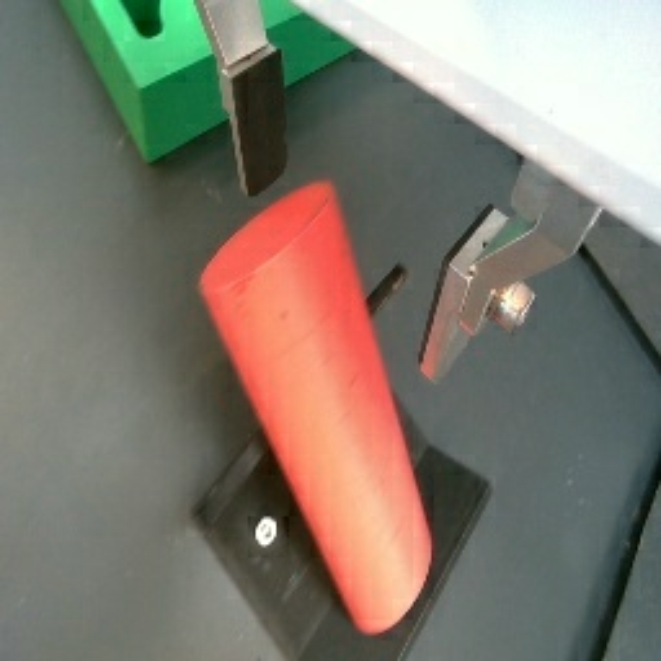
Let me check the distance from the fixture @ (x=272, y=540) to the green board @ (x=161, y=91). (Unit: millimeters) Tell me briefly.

The 3D distance between the fixture @ (x=272, y=540) and the green board @ (x=161, y=91) comes to 182 millimeters.

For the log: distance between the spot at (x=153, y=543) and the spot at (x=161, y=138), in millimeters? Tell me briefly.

Between the spot at (x=153, y=543) and the spot at (x=161, y=138), the distance is 164 millimeters.

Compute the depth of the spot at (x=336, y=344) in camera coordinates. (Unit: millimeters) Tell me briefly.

In camera coordinates, the spot at (x=336, y=344) has a depth of 135 millimeters.

